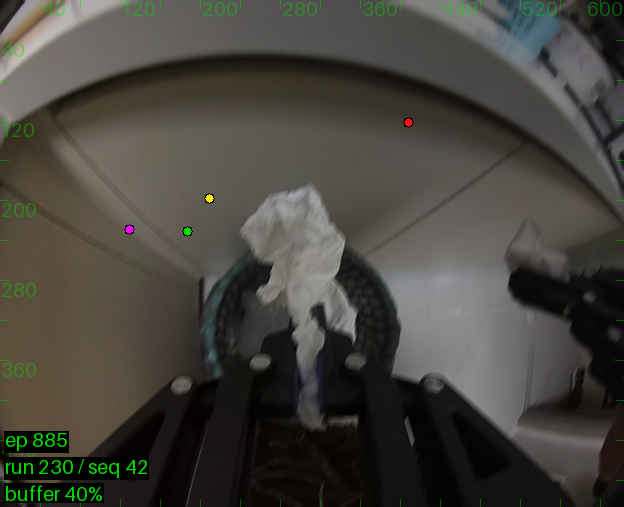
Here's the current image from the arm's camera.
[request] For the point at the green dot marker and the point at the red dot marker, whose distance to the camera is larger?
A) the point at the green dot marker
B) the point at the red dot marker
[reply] A)
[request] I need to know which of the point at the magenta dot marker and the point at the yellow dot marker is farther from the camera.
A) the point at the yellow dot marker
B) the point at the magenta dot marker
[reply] B)
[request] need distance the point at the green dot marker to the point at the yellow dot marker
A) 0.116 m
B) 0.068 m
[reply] A)
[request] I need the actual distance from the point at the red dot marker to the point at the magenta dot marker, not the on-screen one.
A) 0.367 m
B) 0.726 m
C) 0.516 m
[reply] A)
